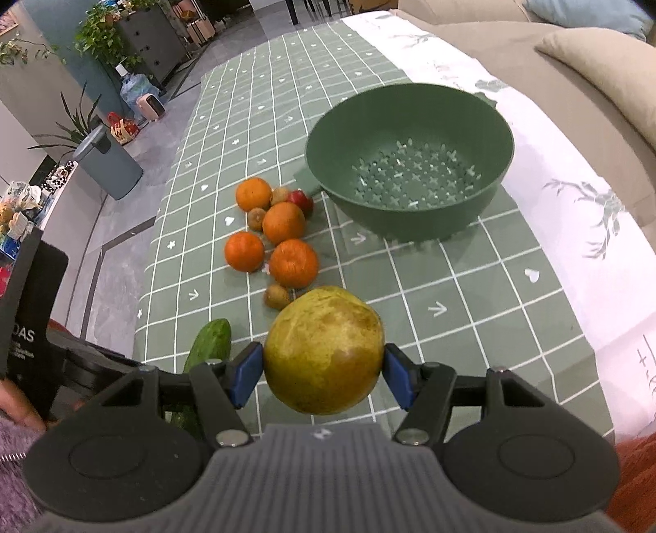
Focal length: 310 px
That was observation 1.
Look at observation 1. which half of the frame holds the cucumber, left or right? Left
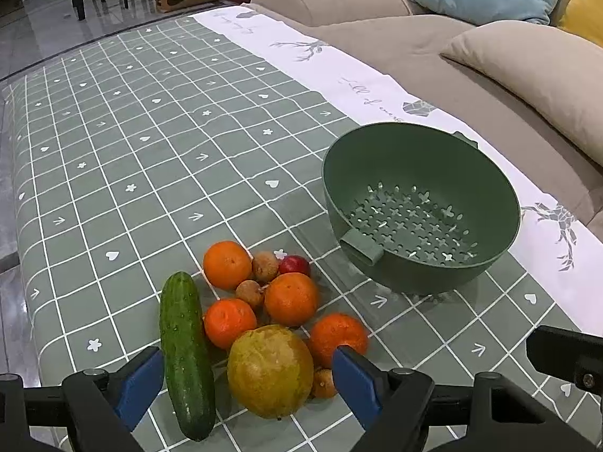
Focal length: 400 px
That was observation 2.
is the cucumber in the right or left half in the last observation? Left
